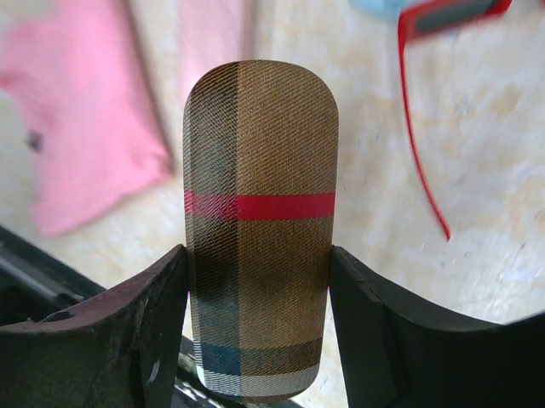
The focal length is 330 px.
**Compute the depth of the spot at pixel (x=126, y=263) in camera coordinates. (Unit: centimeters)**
35.0 cm

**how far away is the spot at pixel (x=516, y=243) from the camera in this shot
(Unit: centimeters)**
22.2 cm

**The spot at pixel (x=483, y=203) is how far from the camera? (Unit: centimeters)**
22.9 cm

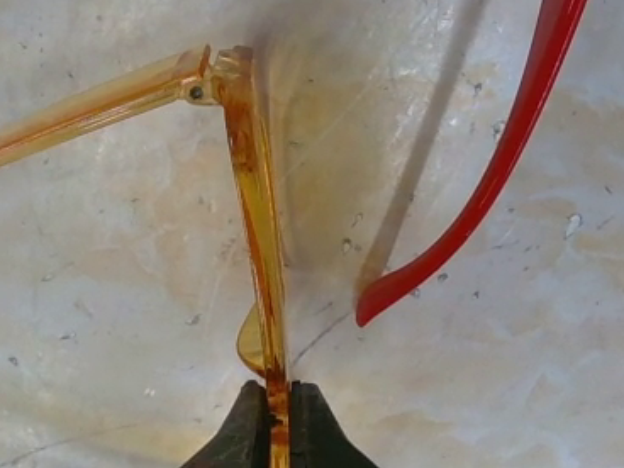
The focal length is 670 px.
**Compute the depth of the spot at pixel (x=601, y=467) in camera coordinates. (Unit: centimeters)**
19.1 cm

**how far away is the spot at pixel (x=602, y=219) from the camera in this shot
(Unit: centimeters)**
15.4 cm

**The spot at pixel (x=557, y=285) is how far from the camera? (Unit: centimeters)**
16.2 cm

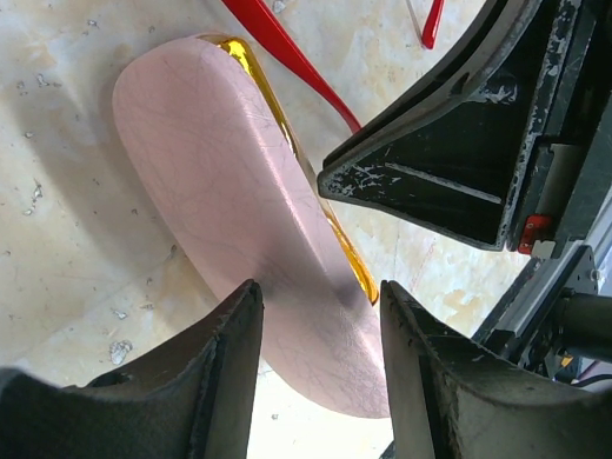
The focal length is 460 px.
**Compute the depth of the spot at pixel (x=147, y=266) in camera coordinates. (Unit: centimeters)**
18.5 cm

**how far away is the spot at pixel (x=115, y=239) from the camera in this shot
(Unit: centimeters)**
17.6 cm

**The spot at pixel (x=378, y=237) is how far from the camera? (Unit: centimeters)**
27.6 cm

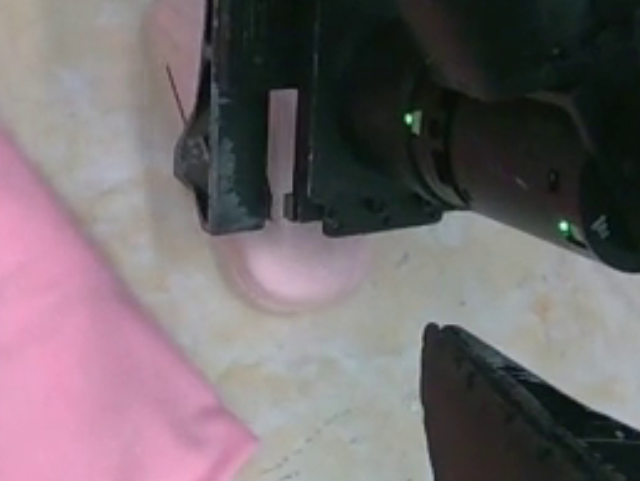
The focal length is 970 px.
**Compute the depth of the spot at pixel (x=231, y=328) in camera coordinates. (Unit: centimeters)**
40.6 cm

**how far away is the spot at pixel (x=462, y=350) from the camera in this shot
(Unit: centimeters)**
13.5 cm

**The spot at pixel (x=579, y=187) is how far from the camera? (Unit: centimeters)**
23.4 cm

